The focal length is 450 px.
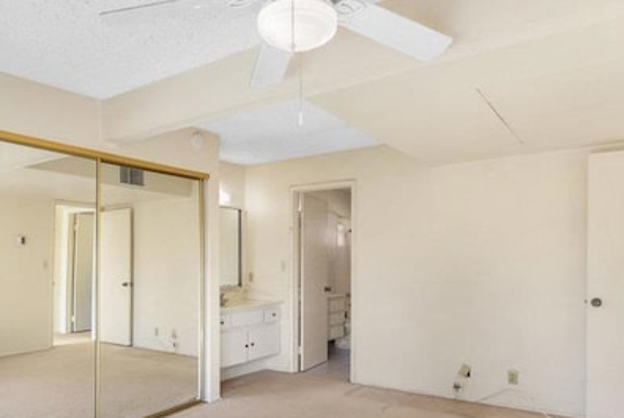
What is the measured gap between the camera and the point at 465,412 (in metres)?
3.73

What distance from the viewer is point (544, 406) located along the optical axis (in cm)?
376

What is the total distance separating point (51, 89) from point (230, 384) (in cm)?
311

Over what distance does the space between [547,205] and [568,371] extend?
4.47ft

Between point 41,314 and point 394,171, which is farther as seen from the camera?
point 394,171

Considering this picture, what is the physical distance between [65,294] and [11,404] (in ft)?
2.79

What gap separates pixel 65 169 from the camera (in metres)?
3.13

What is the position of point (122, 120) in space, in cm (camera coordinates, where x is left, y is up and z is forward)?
(135, 61, 316)

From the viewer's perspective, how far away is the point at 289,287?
16.7ft

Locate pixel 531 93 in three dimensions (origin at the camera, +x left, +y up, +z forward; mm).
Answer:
(-1189, 613, 2661)

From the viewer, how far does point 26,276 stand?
3144 mm

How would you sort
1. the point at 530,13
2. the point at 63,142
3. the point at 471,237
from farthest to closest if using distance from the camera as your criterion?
1. the point at 471,237
2. the point at 63,142
3. the point at 530,13

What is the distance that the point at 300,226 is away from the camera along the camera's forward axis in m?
5.21

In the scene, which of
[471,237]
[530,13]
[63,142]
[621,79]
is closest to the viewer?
[530,13]

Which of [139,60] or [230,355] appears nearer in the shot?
[139,60]

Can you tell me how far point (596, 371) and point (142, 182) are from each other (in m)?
3.85

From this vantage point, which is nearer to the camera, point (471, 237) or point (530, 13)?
point (530, 13)

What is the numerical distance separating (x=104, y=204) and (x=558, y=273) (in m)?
3.67

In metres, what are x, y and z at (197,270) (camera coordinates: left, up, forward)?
(1.04, -0.56, 3.96)

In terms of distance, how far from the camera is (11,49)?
2.45 metres

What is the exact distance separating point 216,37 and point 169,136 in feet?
4.94

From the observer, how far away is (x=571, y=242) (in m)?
3.85

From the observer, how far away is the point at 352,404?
383cm
